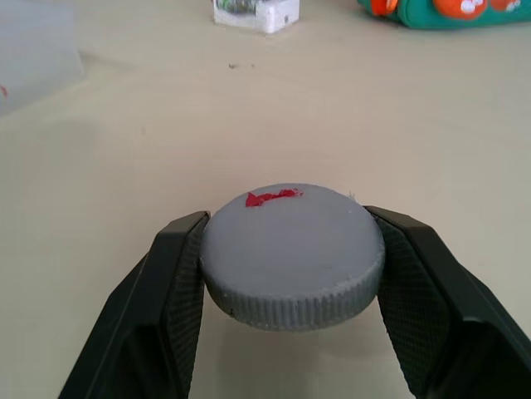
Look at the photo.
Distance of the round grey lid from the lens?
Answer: 7.9 centimeters.
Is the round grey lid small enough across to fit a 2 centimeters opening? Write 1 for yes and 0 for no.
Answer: 0
